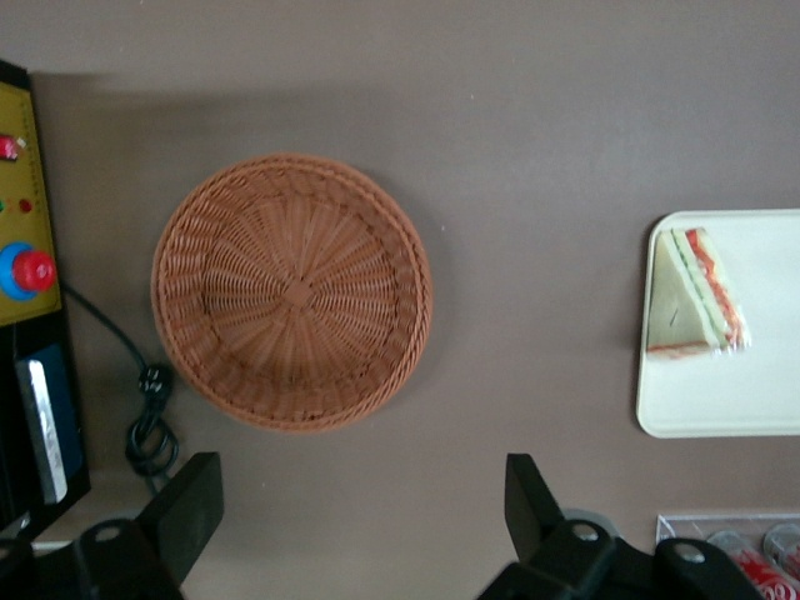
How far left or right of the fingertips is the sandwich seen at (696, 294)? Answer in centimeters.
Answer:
30.8 centimeters to the right
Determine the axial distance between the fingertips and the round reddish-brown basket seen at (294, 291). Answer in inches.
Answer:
15.2 inches
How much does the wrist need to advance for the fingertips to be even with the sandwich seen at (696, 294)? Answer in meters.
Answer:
0.323 meters
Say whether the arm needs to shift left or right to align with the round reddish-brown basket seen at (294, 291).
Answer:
left
